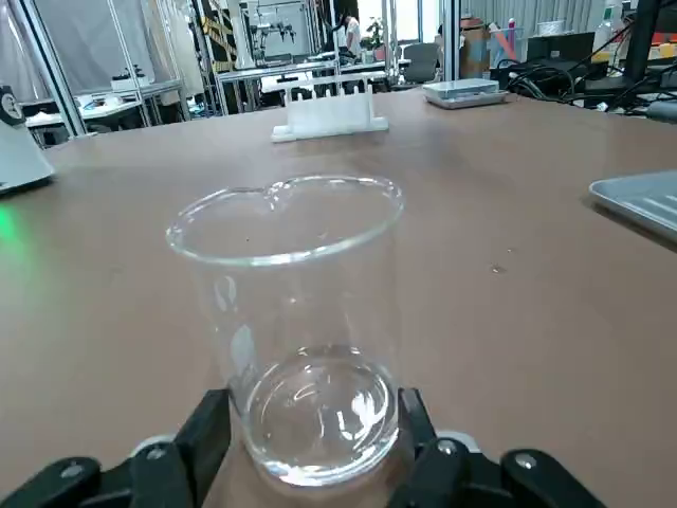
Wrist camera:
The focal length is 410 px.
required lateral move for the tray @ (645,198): Right
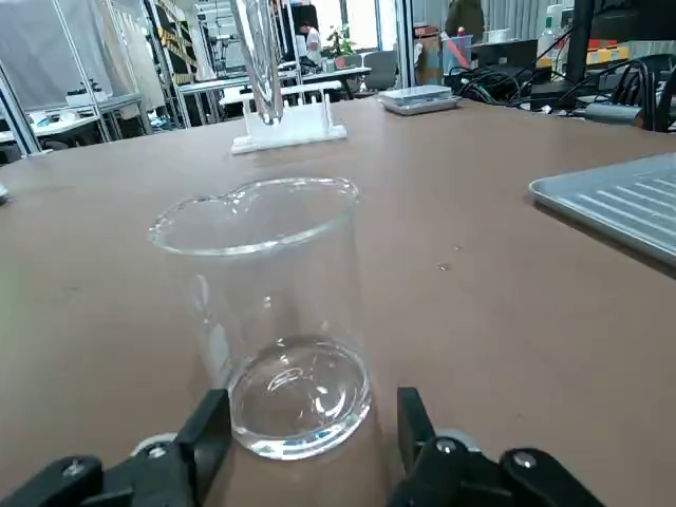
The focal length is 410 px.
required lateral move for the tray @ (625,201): Right
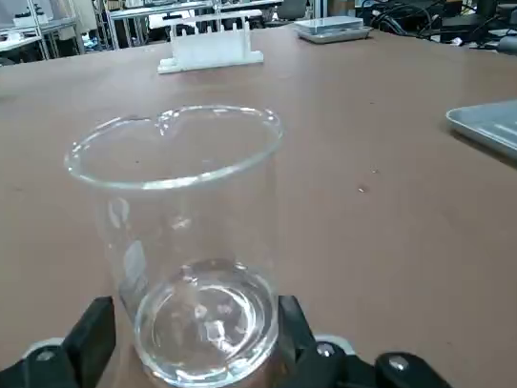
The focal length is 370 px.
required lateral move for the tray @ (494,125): Right
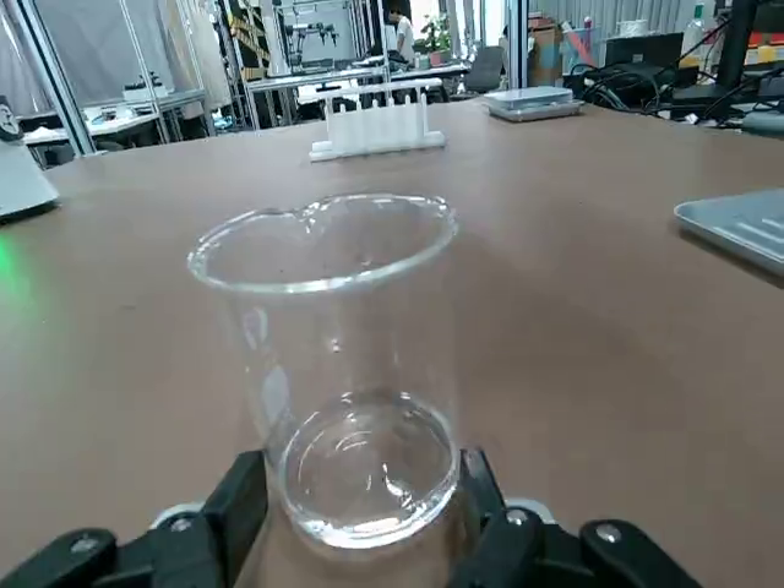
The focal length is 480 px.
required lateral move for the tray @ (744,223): Right
